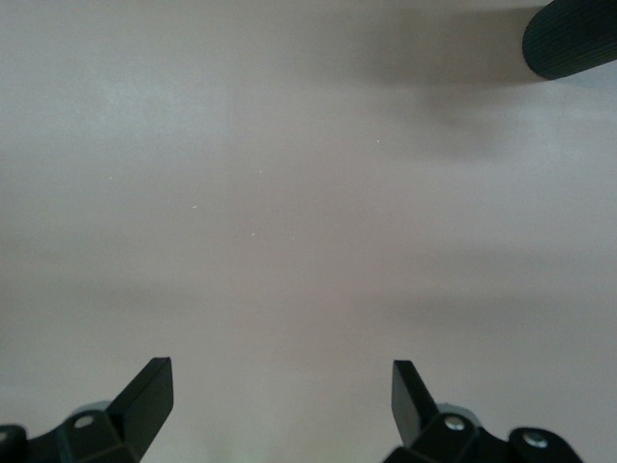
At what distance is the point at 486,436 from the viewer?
0.346 ft

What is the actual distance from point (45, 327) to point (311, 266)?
444 mm

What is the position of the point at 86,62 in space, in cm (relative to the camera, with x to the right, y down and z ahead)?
(-31.3, -23.9, 52.5)

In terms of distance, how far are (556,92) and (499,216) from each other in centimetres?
18.6

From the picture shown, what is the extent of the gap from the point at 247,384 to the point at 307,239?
26.4cm

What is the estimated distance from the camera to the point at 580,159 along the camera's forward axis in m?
0.532

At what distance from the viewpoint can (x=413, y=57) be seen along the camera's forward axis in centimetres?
51.3

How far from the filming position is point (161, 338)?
602mm

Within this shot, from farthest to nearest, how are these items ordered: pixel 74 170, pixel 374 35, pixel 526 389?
pixel 526 389
pixel 74 170
pixel 374 35

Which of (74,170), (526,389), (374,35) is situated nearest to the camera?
(374,35)

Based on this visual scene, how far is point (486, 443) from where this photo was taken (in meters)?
0.102

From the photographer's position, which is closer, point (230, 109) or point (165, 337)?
point (230, 109)

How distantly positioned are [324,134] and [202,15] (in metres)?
0.231

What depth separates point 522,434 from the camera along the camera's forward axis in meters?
0.098

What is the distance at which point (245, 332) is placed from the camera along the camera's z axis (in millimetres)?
596

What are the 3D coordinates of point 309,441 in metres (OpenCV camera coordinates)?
(0.002, 0.357, 0.630)

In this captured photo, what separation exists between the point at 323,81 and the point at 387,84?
8.9cm

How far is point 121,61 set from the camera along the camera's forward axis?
20.64 inches

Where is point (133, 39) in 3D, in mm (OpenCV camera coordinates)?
(-243, -268, 519)

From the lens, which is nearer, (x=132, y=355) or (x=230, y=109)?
(x=230, y=109)

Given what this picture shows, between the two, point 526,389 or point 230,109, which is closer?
point 230,109

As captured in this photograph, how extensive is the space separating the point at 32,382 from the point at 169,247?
0.342 m

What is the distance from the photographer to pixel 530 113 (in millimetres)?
522
